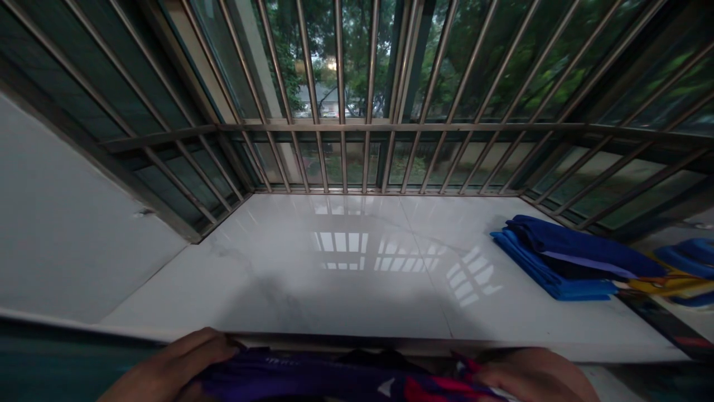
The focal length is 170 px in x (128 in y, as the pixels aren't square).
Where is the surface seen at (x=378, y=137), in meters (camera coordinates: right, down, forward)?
(0.113, -0.324, 0.732)

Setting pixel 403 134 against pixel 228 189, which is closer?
pixel 403 134

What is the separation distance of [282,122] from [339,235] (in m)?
0.99

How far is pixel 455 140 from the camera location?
71.5cm

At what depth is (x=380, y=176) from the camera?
91.2 centimetres

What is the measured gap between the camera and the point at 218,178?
733 millimetres

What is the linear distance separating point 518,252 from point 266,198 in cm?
110.9

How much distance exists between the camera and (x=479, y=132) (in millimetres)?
732

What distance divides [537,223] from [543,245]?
0.378 feet

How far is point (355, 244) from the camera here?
1.33 m

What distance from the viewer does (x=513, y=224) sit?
62.6 centimetres

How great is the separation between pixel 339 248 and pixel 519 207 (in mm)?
1195

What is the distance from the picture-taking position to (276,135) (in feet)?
2.45

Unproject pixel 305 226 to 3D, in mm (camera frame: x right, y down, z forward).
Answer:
(-314, 280, 1184)

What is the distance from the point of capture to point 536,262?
0.49m

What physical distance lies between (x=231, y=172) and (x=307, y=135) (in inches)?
17.23

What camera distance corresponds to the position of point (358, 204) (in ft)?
3.31

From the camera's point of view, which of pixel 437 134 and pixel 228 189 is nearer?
pixel 437 134

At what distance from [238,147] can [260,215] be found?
513 mm

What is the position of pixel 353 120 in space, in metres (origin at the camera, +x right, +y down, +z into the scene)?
(0.006, -0.394, 0.692)
